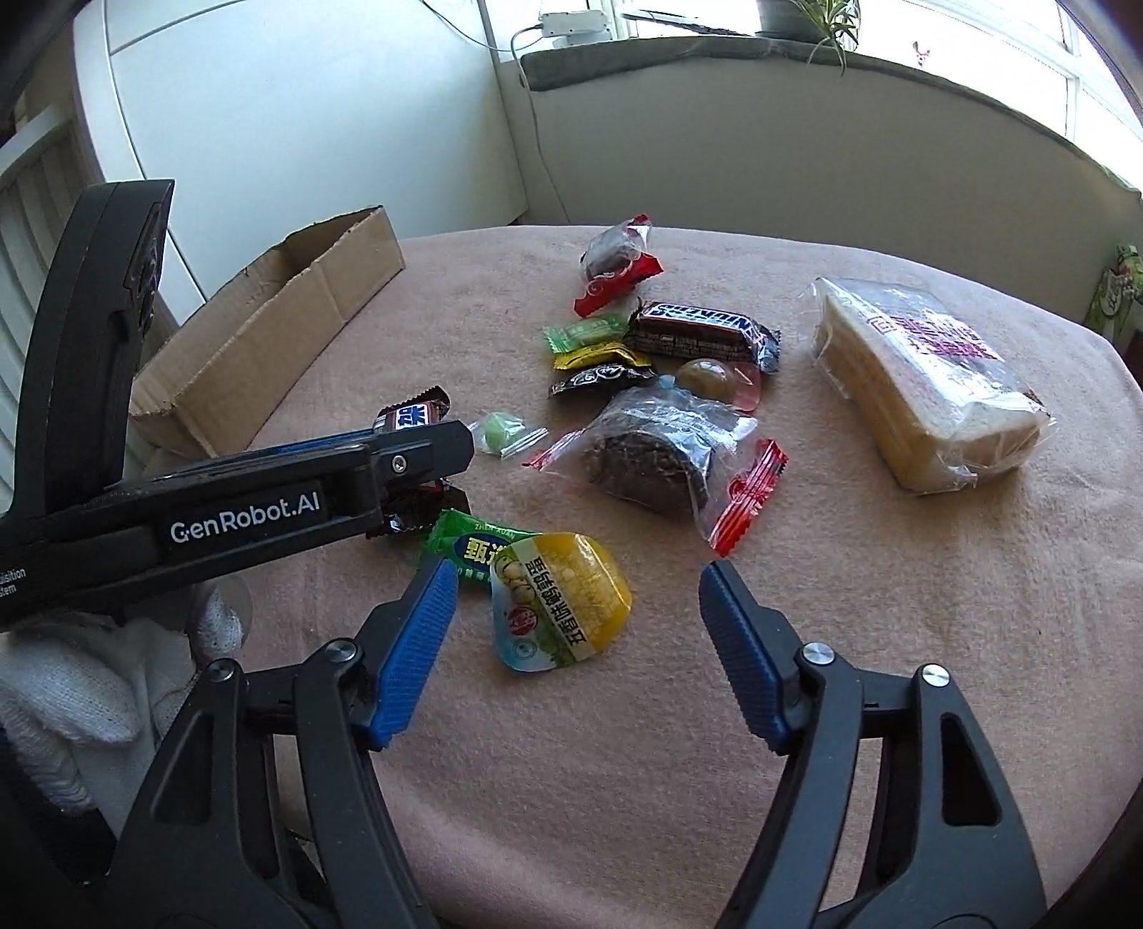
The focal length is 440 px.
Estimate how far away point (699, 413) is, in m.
0.148
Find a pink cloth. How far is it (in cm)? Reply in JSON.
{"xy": [605, 792], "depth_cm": 9.4}
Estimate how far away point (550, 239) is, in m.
0.323
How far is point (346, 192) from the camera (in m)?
0.417
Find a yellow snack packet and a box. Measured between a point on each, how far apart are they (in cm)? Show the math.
Yellow snack packet: at (561, 594), depth ≈ 12.0 cm
Box: at (216, 381), depth ≈ 19.2 cm
Gap in the image plane ≈ 22.2 cm
Depth gap = 19.2 − 12.0 = 7.2 cm
Distance = √(gap in the image plane² + depth gap²) = √(22.2² + 7.2²) = 23.3 cm
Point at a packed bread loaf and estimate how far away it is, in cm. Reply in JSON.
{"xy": [950, 417], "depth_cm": 11.0}
